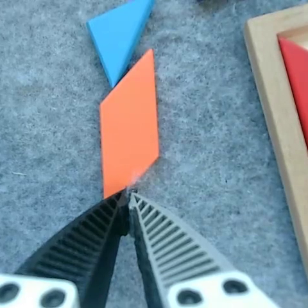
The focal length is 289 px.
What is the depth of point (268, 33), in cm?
12.1
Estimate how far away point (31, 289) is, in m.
0.069
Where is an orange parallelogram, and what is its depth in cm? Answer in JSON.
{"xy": [129, 131], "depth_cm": 12.4}
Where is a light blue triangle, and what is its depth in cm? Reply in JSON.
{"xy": [121, 32], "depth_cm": 12.9}
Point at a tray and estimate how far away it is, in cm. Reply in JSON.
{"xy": [271, 128], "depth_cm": 12.0}
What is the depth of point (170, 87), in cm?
13.3
